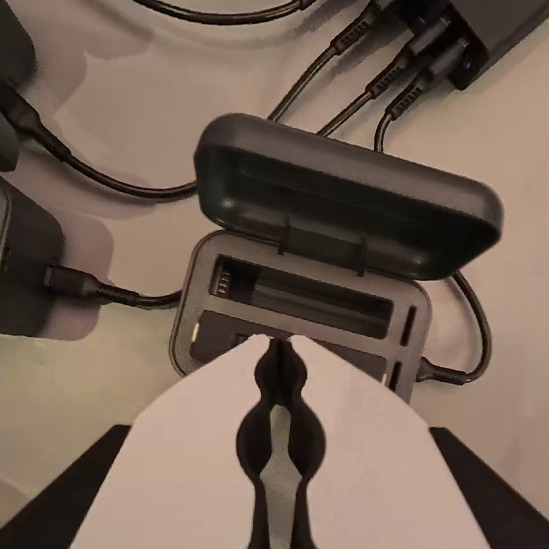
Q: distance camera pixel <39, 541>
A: 2.6 in.
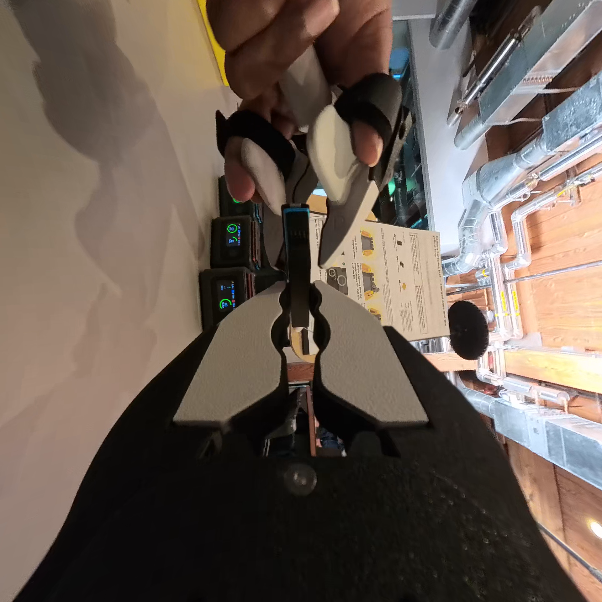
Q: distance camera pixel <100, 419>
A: 5.0 in.
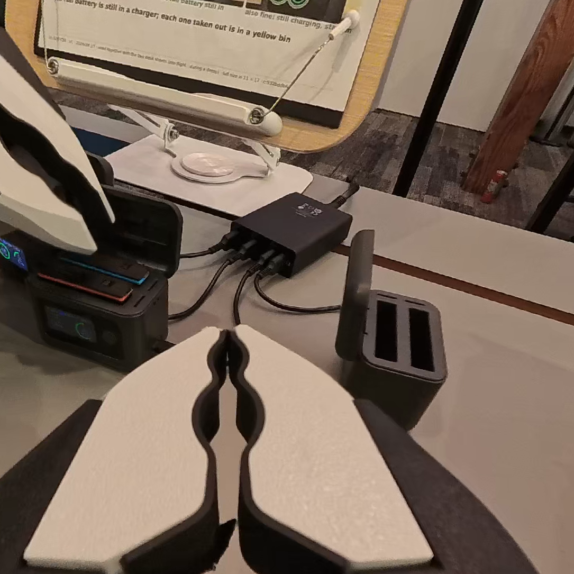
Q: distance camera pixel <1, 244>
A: 11.2 in.
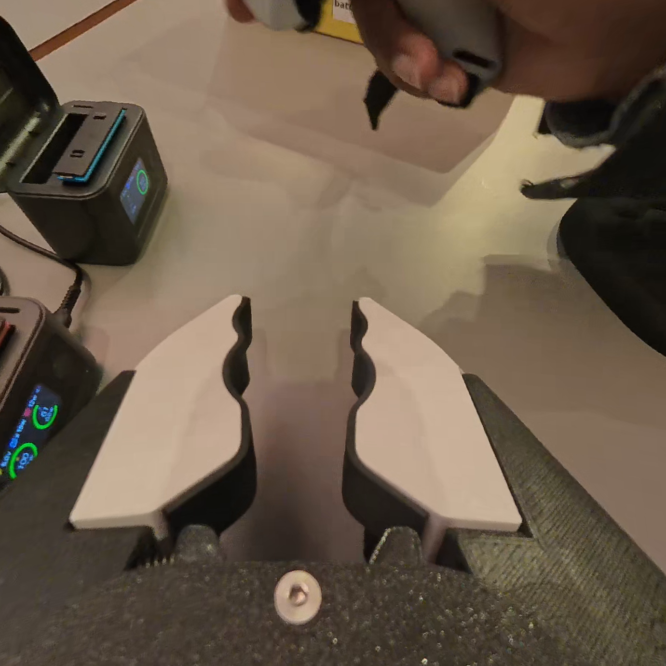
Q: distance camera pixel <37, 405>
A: 5.2 in.
